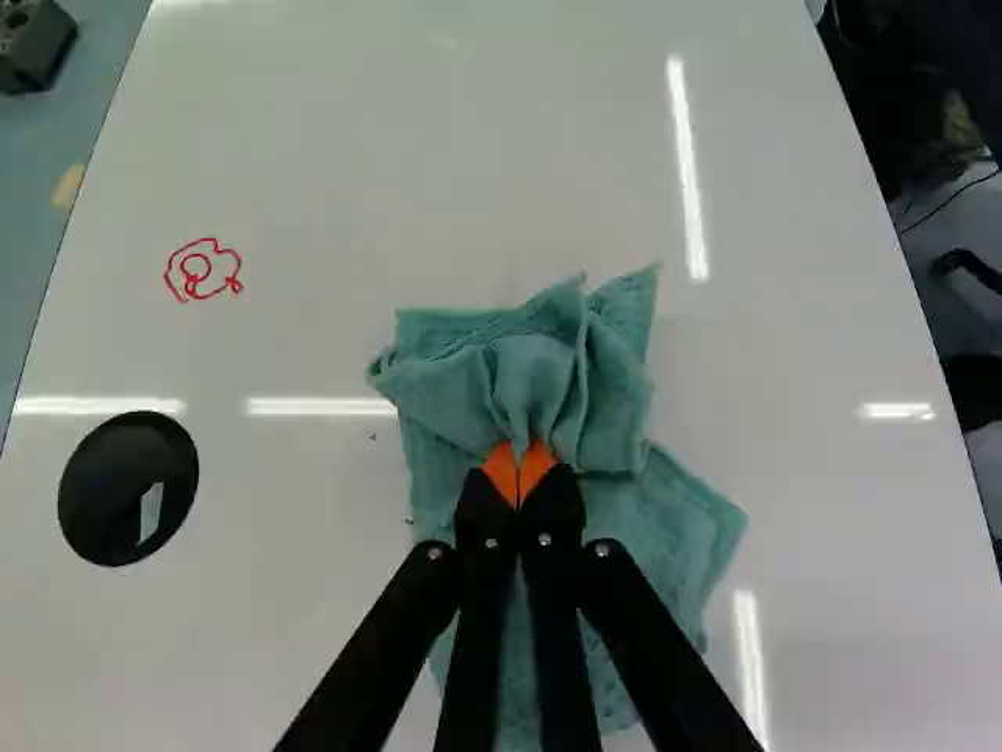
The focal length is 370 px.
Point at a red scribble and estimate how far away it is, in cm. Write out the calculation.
Position in the image: (205, 271)
Opposite edges: (163, 274), (242, 263)
Span in pixels = sqrt((242 - 163)^2 + (274 - 263)^2) = 80 px
Real span: about 5.6 cm
Distance = focal length * real span / span in pixels = 370 * 5.6 / 80 = 25.9 cm
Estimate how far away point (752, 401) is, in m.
0.225
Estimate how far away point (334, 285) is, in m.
0.247
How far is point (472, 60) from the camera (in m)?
0.296
